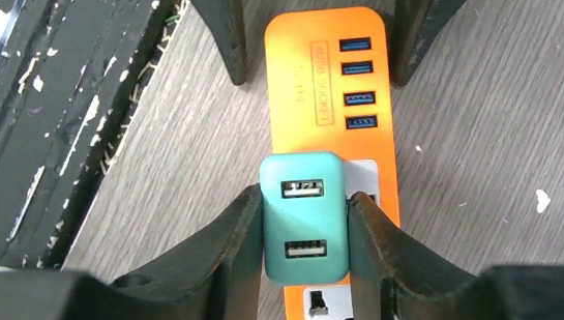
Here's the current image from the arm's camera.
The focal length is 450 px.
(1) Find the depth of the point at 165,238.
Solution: 216 mm
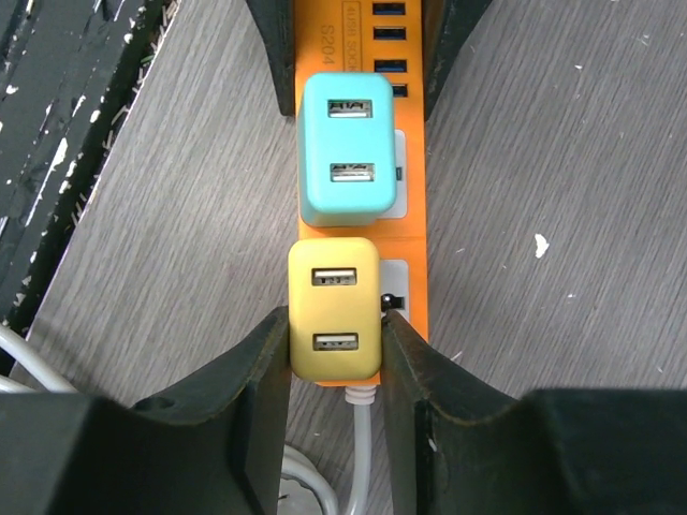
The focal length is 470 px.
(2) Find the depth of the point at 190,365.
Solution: 202 mm
